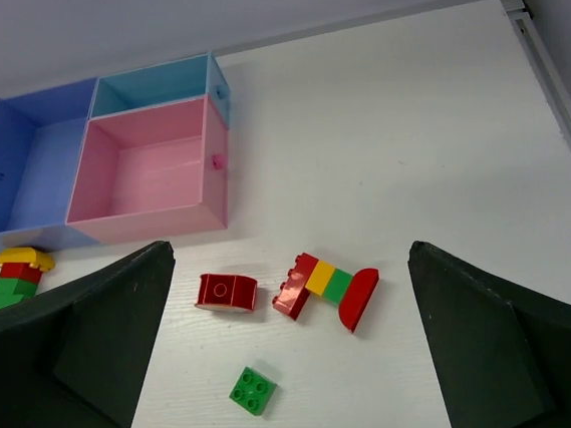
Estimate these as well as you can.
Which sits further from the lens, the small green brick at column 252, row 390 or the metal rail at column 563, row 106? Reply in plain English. The metal rail sits farther back.
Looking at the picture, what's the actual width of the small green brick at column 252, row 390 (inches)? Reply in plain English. About 1.4 inches, judging by the image.
